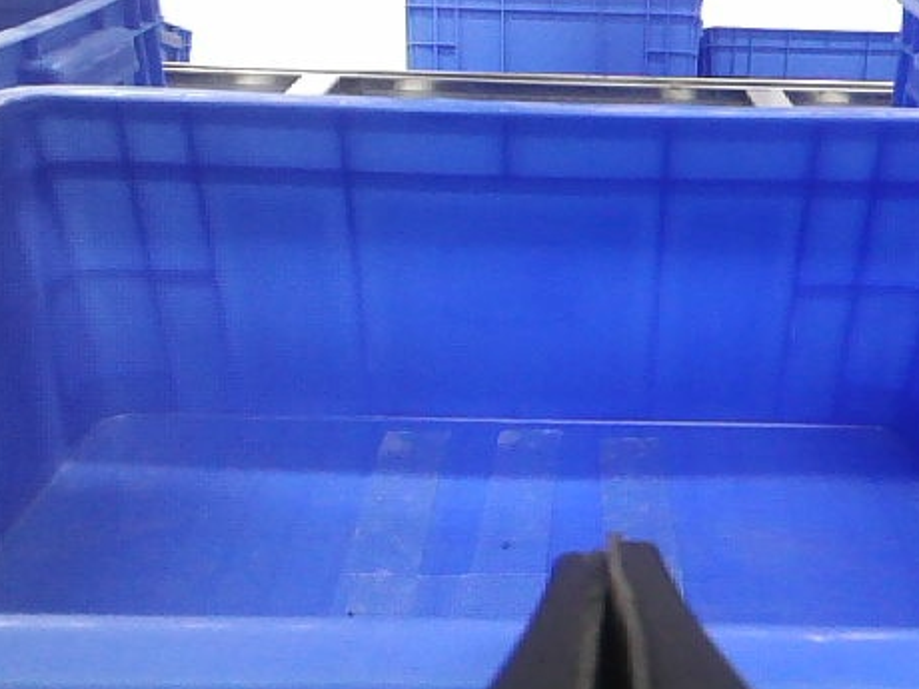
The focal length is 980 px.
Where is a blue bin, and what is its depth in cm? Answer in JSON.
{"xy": [464, 26], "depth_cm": 104.2}
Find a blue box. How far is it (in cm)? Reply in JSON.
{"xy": [776, 54], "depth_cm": 115.9}
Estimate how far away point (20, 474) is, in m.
0.398
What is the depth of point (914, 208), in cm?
41.3
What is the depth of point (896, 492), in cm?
42.7
